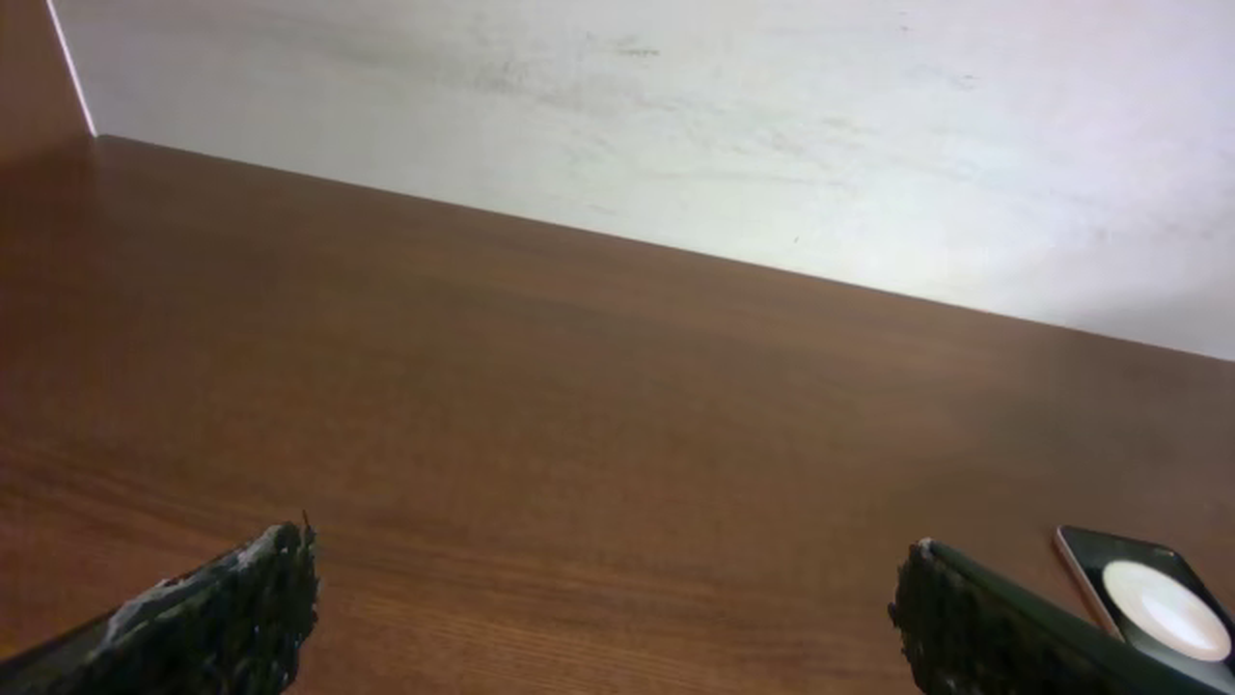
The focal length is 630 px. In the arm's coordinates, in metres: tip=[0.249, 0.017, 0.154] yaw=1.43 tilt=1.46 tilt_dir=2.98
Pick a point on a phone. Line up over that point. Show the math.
Phone: pixel (1151, 601)
Spot straight below the gripper: below the image
Offset right in the image ~ 0.310 m
Offset up in the image ~ 0.142 m
Image right, in the arm's axes = (cos(yaw), sin(yaw)) = (cos(1.43), sin(1.43)) = (0.140, 0.990)
Image up, in the arm's axes = (-sin(yaw), cos(yaw)) = (-0.990, 0.140)
Move = offset right * image right + offset up * image up = 0.310 * (0.140, 0.990) + 0.142 * (-0.990, 0.140) = (-0.097, 0.327) m
Goal = tip + move = (0.249, 0.017) + (-0.097, 0.327) = (0.152, 0.344) m
Length of the move = sqrt((-0.097)**2 + 0.327**2) = 0.341 m
Lined up before moving (within 0.02 m)? 0.341 >= 0.02, so no
